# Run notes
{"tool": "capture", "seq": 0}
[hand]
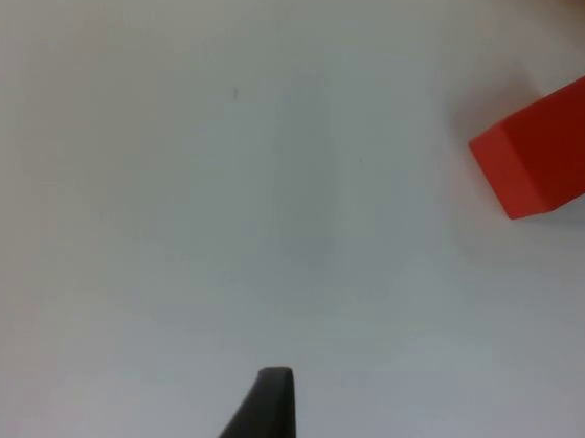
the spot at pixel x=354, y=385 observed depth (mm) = 328
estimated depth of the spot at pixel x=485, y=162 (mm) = 332
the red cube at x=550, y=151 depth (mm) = 295
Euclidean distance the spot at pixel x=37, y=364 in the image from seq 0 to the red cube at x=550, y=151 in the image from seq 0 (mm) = 269
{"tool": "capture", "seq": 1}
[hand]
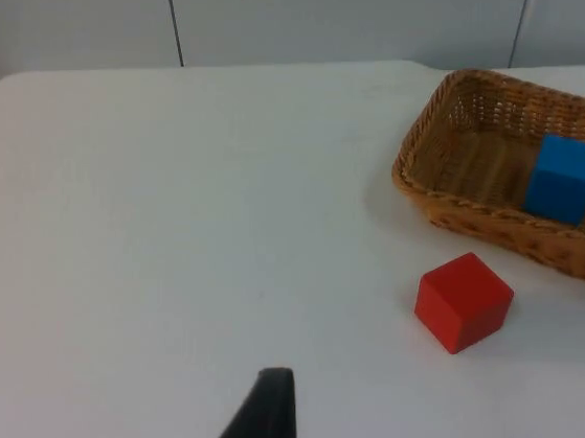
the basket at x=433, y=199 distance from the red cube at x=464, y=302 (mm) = 101
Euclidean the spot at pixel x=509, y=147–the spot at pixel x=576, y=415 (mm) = 285
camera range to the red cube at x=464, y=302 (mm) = 459
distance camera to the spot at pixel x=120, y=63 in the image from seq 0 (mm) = 344
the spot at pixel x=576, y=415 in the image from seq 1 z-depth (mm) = 445
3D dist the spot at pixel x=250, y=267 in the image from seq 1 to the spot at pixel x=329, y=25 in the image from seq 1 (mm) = 339
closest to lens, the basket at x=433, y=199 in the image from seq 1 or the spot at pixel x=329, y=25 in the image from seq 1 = basket at x=433, y=199 in the image from seq 1
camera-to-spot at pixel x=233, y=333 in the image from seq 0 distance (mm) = 329
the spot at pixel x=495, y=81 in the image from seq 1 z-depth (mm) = 622
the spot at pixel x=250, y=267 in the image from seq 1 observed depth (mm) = 550
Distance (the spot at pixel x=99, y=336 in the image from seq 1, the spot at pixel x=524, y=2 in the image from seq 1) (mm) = 585
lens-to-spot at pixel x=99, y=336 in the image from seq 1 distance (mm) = 502
